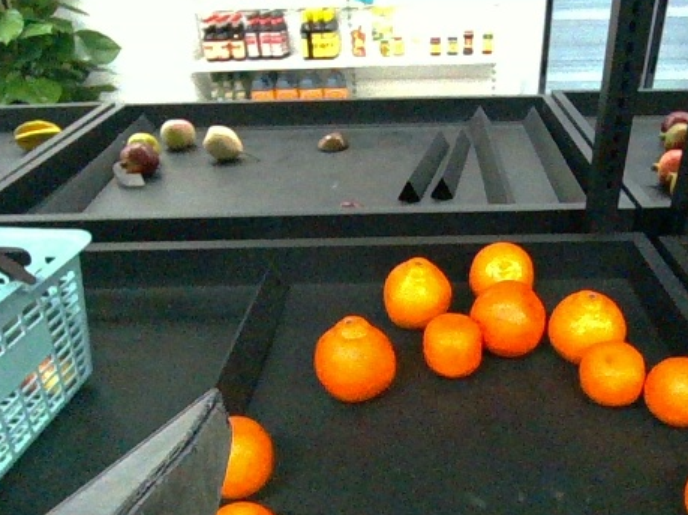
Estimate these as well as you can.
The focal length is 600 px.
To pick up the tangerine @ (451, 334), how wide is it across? I'd say 2.9 inches.
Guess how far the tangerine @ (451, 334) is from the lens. It's about 28.7 inches away.
